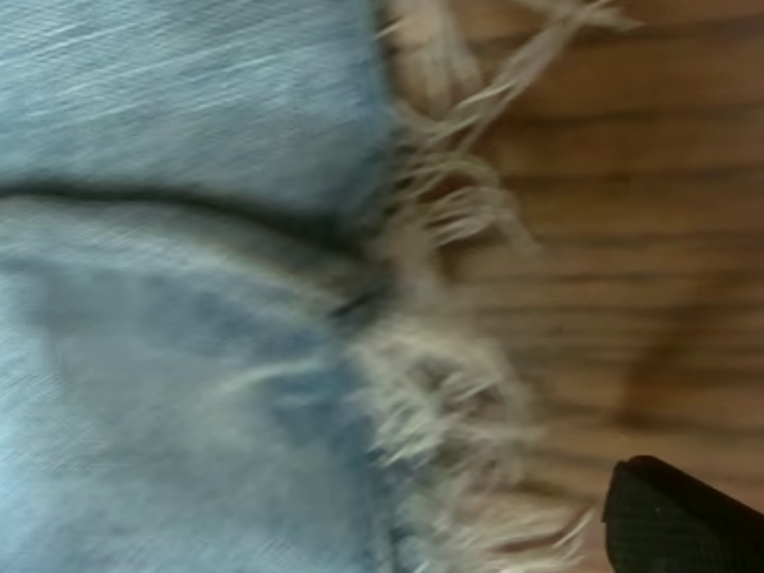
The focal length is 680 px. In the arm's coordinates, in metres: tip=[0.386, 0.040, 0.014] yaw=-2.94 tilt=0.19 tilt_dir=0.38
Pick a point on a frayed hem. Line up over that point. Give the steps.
Frayed hem: at (425, 372)
Spot straight below the gripper: (311, 395)
Gap right in the image ≈ 0.018 m
Gap up in the image ≈ 0.008 m
Image right, in the arm's axes = (cos(yaw), sin(yaw)) = (cos(-2.94), sin(-2.94)) = (-0.980, -0.200)
Image up, in the arm's axes = (-sin(yaw), cos(yaw)) = (0.200, -0.980)
Move = gap right × image right + gap up × image up = 0.018 × (-0.980, -0.200) + 0.008 × (0.200, -0.980) = (-0.016, -0.011) m
Target = tip + move = (0.386, 0.040) + (-0.016, -0.011) = (0.370, 0.029) m
Distance to move = √((-0.016)² + (-0.011)²) = 0.019 m
Lined up already (within 0.02 m)? 0.019 < 0.02, so yes
